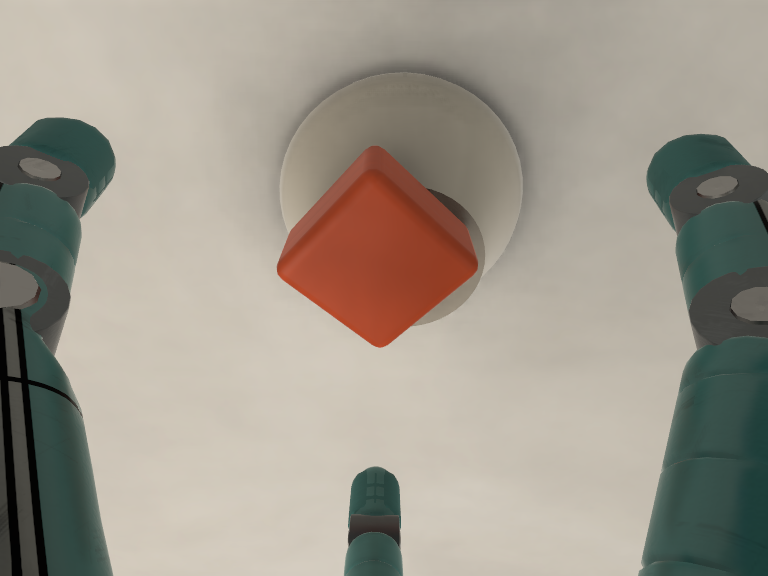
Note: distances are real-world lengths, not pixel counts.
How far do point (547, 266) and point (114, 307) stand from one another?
22.4 centimetres

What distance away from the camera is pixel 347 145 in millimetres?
168

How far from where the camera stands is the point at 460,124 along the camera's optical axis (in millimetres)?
173

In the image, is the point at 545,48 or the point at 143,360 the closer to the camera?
the point at 545,48

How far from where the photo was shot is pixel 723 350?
64mm

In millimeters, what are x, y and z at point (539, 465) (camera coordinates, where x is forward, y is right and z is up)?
(319, 104, -119)

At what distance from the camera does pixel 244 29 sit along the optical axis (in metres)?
0.18

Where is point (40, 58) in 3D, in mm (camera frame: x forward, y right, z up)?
(186, -134, 90)

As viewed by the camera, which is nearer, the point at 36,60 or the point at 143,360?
the point at 36,60

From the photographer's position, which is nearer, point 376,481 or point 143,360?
point 376,481

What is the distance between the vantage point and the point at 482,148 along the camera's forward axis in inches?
6.88

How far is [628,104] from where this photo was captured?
0.637ft

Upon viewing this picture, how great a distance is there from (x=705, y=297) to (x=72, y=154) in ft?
0.39

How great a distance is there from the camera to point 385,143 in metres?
0.16

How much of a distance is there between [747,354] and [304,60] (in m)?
0.18

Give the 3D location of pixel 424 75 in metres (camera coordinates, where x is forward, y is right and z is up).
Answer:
(0.181, 0.015, 0.081)

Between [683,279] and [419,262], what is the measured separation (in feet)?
0.21

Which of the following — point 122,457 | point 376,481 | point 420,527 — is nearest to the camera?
point 376,481

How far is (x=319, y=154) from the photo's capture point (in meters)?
0.18

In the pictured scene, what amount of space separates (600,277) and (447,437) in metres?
0.14

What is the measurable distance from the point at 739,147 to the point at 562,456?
206 mm

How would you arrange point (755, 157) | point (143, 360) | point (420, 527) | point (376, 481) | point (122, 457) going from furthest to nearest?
point (420, 527)
point (122, 457)
point (143, 360)
point (755, 157)
point (376, 481)

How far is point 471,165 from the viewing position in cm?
16.7
